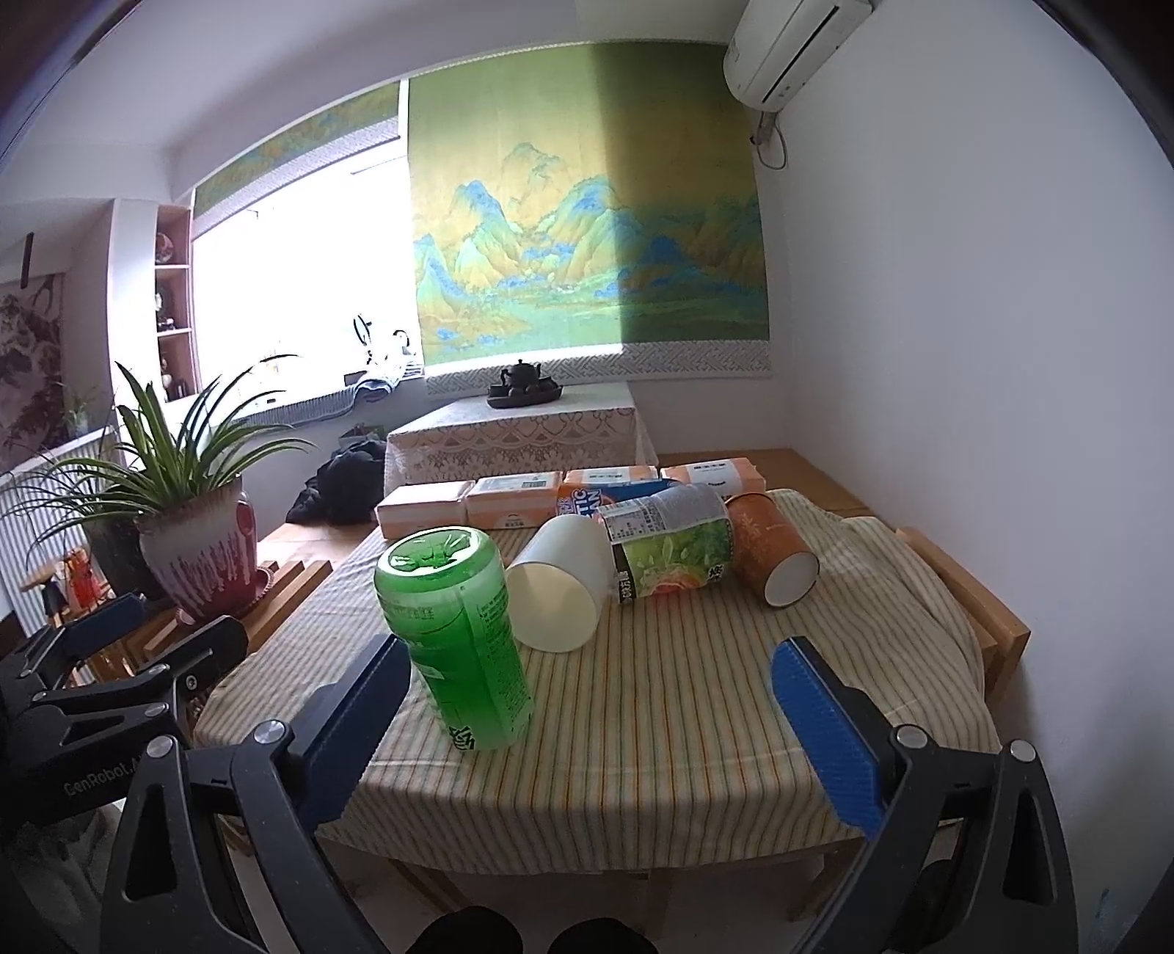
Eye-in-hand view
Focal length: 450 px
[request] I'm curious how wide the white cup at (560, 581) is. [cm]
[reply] 6.7 cm.
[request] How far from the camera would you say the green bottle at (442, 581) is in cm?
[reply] 19.0 cm.
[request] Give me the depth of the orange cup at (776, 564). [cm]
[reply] 31.2 cm.
